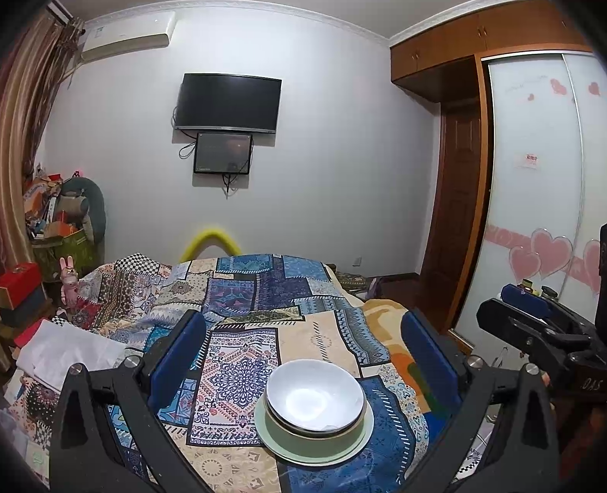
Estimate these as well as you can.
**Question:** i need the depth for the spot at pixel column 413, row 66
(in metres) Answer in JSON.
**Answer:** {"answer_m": 1.444}

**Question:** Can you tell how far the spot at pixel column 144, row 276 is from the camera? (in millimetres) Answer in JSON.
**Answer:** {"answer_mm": 906}

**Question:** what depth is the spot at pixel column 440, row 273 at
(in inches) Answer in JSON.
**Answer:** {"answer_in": 83.1}

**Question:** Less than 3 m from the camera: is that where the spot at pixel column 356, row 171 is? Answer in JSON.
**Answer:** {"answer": true}

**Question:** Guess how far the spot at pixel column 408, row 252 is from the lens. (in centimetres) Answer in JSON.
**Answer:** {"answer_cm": 240.3}

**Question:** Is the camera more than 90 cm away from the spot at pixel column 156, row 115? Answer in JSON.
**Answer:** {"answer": true}

